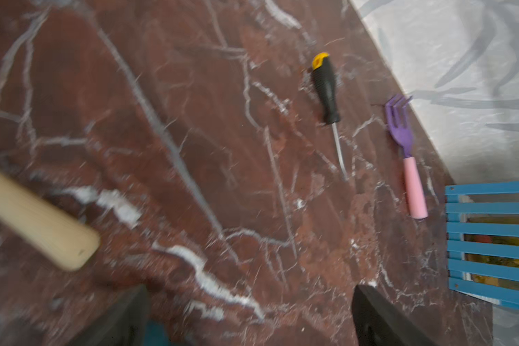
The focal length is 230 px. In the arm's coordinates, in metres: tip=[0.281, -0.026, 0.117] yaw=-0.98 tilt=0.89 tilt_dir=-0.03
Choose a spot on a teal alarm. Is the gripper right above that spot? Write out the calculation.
Teal alarm: pixel (152, 344)
Spot straight below the gripper: (169, 261)
Gap right in the image ≈ -0.013 m
Gap up in the image ≈ -0.044 m
Image right, in the arm's axes = (cos(yaw), sin(yaw)) = (cos(-0.98), sin(-0.98)) = (0.557, -0.830)
Image up, in the arm's axes = (-sin(yaw), cos(yaw)) = (0.830, 0.557)
Move = gap right × image right + gap up × image up = -0.013 × (0.557, -0.830) + (-0.044) × (0.830, 0.557) = (-0.044, -0.014) m
Target = tip + move = (0.281, -0.026) + (-0.044, -0.014) = (0.237, -0.040) m
Distance to move = √((-0.044)² + (-0.014)²) = 0.046 m
Lined up (within 0.02 m)? 0.046 ≥ 0.02, so no
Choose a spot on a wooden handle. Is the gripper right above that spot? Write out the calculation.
Wooden handle: pixel (10, 201)
Spot straight below the gripper: (169, 261)
Gap right in the image ≈ -0.091 m
Gap up in the image ≈ 0.038 m
Image right, in the arm's axes = (cos(yaw), sin(yaw)) = (cos(-0.98), sin(-0.98)) = (0.557, -0.830)
Image up, in the arm's axes = (-sin(yaw), cos(yaw)) = (0.830, 0.557)
Move = gap right × image right + gap up × image up = -0.091 × (0.557, -0.830) + 0.038 × (0.830, 0.557) = (-0.019, 0.097) m
Target = tip + move = (0.281, -0.026) + (-0.019, 0.097) = (0.262, 0.071) m
Distance to move = √((-0.019)² + 0.097²) = 0.099 m
Lined up (within 0.02 m)? 0.099 ≥ 0.02, so no
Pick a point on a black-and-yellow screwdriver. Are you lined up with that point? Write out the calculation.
Black-and-yellow screwdriver: pixel (325, 90)
Spot straight below the gripper: (169, 261)
Gap right in the image ≈ 0.182 m
Gap up in the image ≈ 0.184 m
Image right, in the arm's axes = (cos(yaw), sin(yaw)) = (cos(-0.98), sin(-0.98)) = (0.557, -0.830)
Image up, in the arm's axes = (-sin(yaw), cos(yaw)) = (0.830, 0.557)
Move = gap right × image right + gap up × image up = 0.182 × (0.557, -0.830) + 0.184 × (0.830, 0.557) = (0.254, -0.049) m
Target = tip + move = (0.281, -0.026) + (0.254, -0.049) = (0.535, -0.075) m
Distance to move = √(0.254² + (-0.049)²) = 0.259 m
Lined up (within 0.02 m)? 0.259 ≥ 0.02, so no
